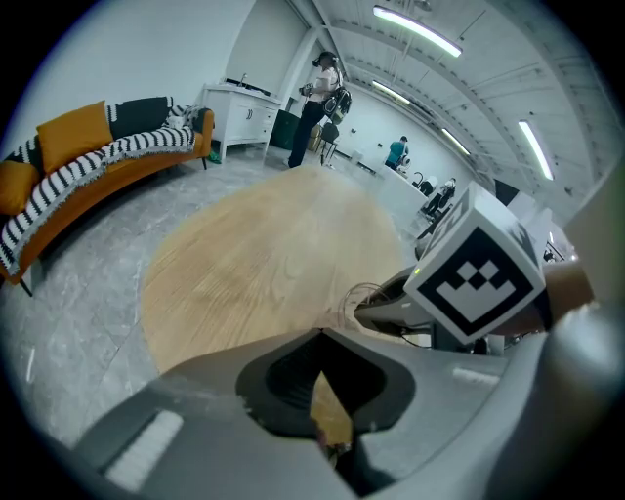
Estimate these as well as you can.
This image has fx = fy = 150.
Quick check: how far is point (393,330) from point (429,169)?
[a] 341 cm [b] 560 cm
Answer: [b] 560 cm
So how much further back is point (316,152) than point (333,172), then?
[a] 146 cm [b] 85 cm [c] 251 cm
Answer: [c] 251 cm
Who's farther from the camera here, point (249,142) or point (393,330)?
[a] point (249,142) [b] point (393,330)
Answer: [a] point (249,142)
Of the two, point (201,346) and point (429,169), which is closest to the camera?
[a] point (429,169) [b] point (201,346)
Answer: [b] point (201,346)
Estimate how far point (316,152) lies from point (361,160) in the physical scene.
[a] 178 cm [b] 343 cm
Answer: [a] 178 cm
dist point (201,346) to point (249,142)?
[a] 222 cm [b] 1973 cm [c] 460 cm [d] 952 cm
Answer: [a] 222 cm
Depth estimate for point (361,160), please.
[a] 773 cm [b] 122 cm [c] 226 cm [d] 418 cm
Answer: [d] 418 cm
